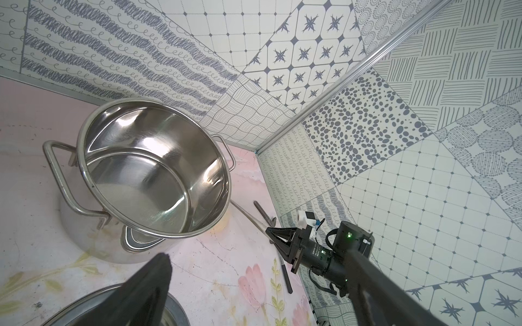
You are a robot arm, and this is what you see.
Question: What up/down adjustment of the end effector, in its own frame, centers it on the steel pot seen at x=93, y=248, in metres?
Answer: 0.173 metres down

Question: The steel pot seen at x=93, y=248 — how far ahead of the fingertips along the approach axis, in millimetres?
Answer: approx. 146 millimetres

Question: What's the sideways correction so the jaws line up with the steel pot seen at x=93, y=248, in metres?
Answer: 0.273 metres left

